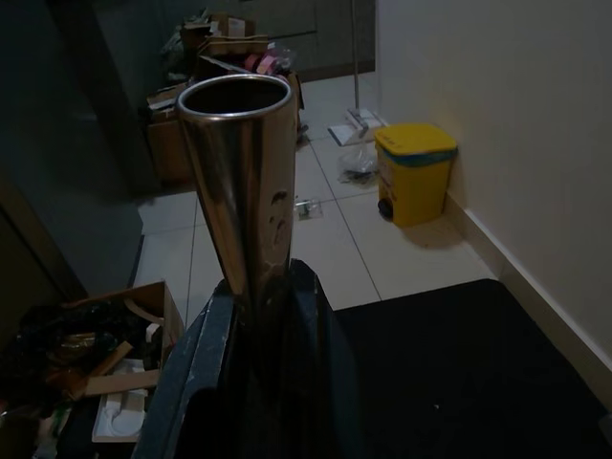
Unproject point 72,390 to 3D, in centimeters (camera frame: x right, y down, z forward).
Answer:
(-45.8, 32.6, 74.1)

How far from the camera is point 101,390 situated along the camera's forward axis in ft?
2.386

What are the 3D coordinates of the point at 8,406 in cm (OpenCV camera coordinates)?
(-56.0, 34.4, 71.7)

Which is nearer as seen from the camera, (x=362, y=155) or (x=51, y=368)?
(x=51, y=368)

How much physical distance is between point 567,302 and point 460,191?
1.513 feet

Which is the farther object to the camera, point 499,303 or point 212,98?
point 499,303

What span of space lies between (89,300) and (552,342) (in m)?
1.092

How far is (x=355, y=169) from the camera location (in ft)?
4.936

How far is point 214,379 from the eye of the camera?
0.064 m

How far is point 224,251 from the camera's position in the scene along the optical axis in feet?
0.217

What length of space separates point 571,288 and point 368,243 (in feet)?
1.858

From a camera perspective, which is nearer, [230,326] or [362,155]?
[230,326]

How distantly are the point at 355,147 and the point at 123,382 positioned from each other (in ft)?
4.441

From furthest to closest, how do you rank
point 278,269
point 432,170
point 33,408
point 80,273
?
point 432,170
point 80,273
point 33,408
point 278,269

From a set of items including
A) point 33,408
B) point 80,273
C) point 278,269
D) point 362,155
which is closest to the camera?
point 278,269

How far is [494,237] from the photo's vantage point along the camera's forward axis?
1069 millimetres

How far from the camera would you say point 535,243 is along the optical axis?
0.907 metres

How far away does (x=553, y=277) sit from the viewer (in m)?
0.872

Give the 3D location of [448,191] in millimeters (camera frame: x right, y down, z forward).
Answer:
(460, -102, 1256)

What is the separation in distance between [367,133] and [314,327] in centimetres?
179.1

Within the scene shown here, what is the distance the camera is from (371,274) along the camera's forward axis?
1.132 meters

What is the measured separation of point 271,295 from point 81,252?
101.9 centimetres

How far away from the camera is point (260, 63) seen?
158.6 cm
